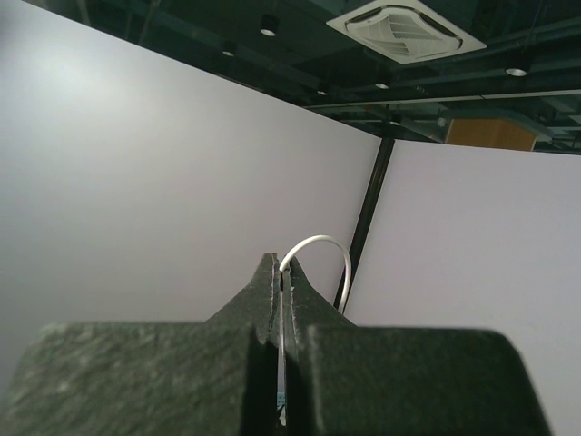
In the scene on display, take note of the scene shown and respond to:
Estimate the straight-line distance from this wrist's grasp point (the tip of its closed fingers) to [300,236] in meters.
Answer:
0.902

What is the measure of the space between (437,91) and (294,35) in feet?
4.904

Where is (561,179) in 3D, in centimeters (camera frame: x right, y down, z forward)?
(49.1, -7.5, 64.4)

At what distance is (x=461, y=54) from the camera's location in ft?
9.264

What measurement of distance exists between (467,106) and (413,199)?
309.8 cm

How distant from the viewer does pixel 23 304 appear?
2.639ft

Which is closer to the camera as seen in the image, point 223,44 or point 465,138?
point 465,138

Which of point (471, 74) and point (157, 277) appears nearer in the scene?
point (157, 277)

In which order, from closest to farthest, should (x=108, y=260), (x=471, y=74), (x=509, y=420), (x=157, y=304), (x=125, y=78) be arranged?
(x=509, y=420) < (x=125, y=78) < (x=108, y=260) < (x=157, y=304) < (x=471, y=74)

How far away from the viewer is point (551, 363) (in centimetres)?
62.3

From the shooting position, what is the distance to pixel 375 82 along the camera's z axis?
4.046 meters

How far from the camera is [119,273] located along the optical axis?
2.860ft

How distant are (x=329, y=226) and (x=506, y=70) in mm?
2376

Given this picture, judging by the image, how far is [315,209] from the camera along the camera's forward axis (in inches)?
41.35

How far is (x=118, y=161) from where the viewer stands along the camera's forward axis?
0.822m

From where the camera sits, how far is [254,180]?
96.0cm

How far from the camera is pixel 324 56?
377.7 centimetres

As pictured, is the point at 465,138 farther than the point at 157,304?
Yes

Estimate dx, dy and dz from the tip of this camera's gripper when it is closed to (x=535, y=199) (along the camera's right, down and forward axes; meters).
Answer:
(0.473, -0.058, 0.531)

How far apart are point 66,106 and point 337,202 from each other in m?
0.722

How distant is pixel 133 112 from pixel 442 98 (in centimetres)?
326.7

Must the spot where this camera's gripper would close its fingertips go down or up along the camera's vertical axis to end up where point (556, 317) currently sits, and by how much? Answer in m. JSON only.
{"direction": "down", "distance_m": 0.154}

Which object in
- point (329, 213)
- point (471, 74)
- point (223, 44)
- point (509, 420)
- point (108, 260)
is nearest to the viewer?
point (509, 420)

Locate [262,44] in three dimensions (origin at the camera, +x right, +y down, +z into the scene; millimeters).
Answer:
(-326, -1930, 3888)

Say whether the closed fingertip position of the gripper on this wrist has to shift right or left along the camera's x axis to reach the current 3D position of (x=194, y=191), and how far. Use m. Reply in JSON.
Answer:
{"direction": "left", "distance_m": 0.242}

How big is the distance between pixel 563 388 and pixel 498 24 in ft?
8.509

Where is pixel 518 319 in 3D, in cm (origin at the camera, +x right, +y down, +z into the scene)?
(43.5, 19.0, 67.9)
